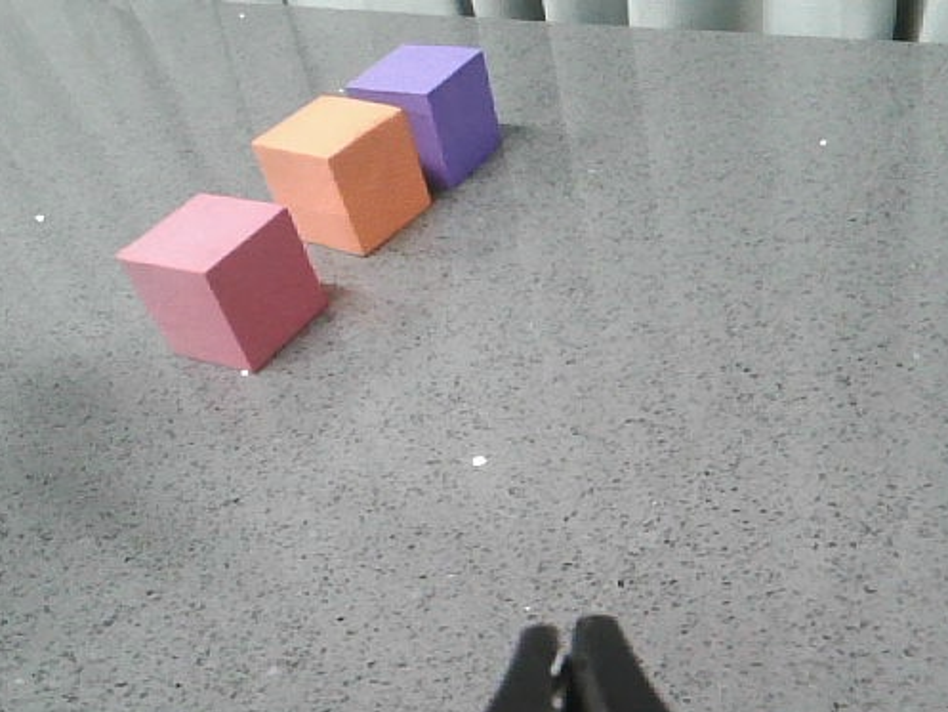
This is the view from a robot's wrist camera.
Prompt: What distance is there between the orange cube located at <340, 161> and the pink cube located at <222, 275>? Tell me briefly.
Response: 0.102 metres or so.

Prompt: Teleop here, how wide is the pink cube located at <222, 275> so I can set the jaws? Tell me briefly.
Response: 0.081 metres, roughly.

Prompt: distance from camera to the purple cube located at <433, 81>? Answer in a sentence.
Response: It's 0.536 metres away.

